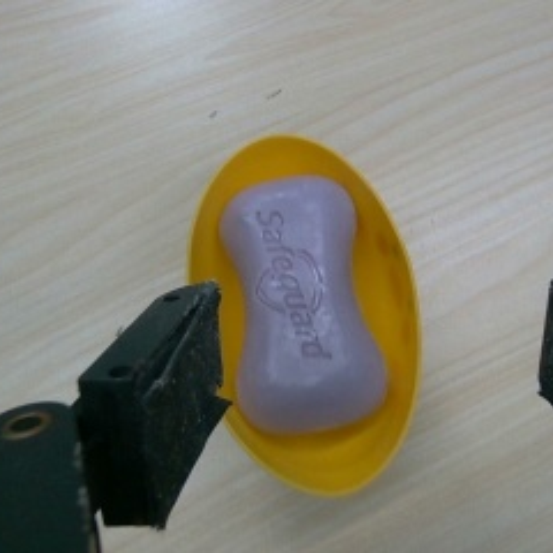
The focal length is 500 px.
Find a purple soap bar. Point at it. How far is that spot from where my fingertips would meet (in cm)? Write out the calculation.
Where the fingertips would meet: pixel (386, 309), depth ≈ 11.4 cm
Purple soap bar: pixel (312, 385), depth ≈ 15.9 cm
Ahead = object depth − fingertip depth = 15.9 − 11.4 = 4.5 cm
Right of the fingertips ≈ -1.9 cm
Down from the fingertips ≈ 2.7 cm
Distance = √(ahead² + right² + down²) = √(4.5² + (-1.9)² + 2.7²) = 5.6 cm
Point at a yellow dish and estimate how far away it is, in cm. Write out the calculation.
Position in the image: (328, 464)
Opposite edges: (265, 140), (356, 490)
Size in pixels = √((356 − 265)² + (490 − 140)²) = 362 px
Physical size ≈ 12.5 cm
Distance from the camera = focal length × physical size / size in pixels = 500 × 12.5 / 362 = 17.3 cm
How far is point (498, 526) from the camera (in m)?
0.196
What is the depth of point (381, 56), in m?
0.263
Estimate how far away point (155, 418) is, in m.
0.071
